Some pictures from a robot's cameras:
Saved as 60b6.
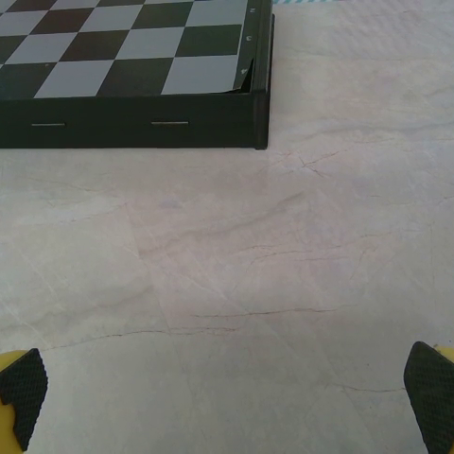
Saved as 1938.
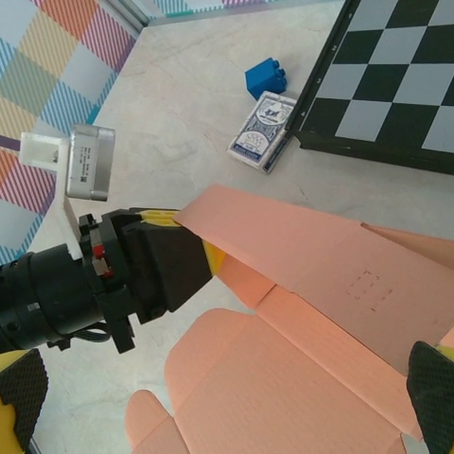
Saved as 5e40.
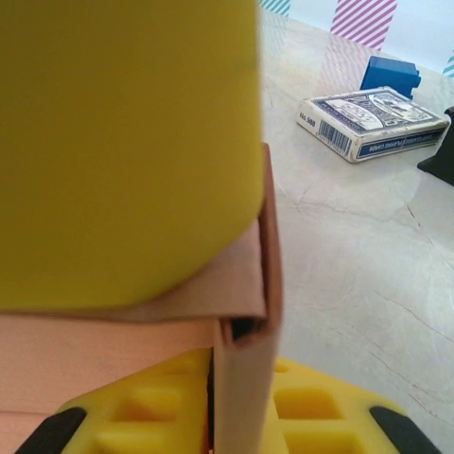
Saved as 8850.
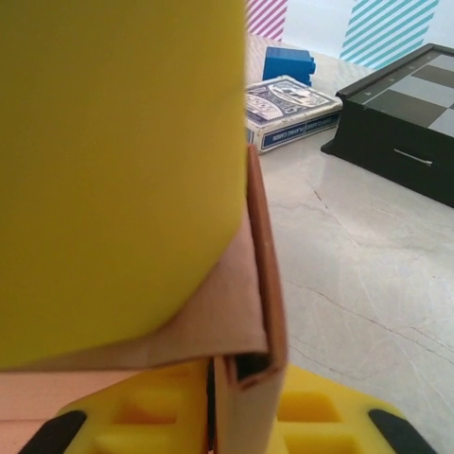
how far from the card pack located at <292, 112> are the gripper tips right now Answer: 8 in
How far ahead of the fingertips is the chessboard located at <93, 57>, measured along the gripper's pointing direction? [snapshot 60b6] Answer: 8 in
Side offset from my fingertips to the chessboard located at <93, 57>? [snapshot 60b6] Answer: left 3 in
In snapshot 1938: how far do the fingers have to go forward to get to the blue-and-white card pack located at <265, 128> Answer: 15 in
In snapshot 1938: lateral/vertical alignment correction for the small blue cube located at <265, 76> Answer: right 2 in / up 2 in
